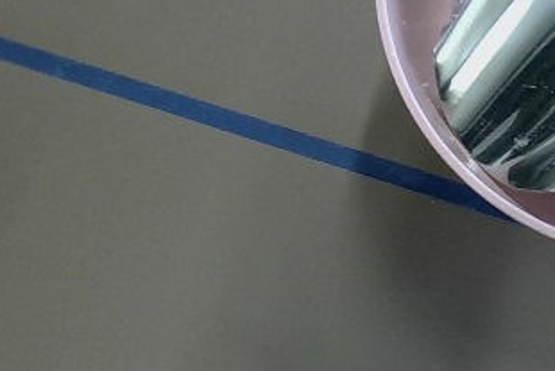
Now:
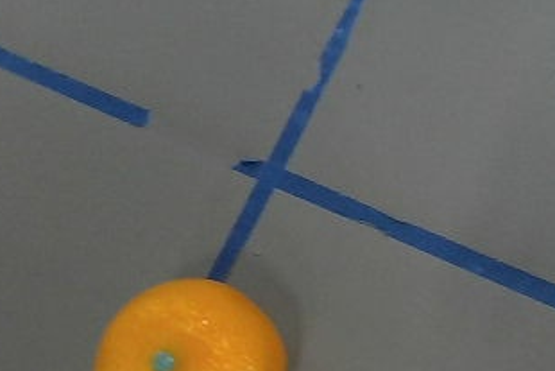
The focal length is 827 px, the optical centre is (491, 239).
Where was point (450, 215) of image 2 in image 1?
[27, 21]
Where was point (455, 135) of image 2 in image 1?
out of view
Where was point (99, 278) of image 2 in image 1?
out of view
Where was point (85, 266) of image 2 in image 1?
out of view
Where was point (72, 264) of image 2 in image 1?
out of view
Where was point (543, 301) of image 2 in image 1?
[124, 97]
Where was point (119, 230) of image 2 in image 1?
out of view
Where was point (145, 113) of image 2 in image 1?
out of view
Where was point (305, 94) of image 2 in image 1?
out of view
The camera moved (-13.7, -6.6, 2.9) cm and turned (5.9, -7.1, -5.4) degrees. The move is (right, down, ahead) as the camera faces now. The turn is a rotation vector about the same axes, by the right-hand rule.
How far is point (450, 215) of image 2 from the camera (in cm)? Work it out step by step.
Same point in image 1: (27, 21)
Lens distortion: small
With the camera's turn undone = (27, 21) rotated by (-5.9, 7.1, 5.4) degrees = (179, 85)
Disparity in x = 179 − 450 = -271 px
Pixels from centre = 179 − 491 = -312 px
Depth = (focal length × move right − pixels from centre × move ahead) / disparity = (827 × (-13.7) − (-312) × 2.9) / (-271) = (-11329.9 − (-904.8)) / (-271) = -10425.1 / (-271) = 38.5 cm
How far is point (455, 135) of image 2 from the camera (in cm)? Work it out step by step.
Same point in image 1: out of view, so can't triangulate
Depth ≈ 39.2 cm
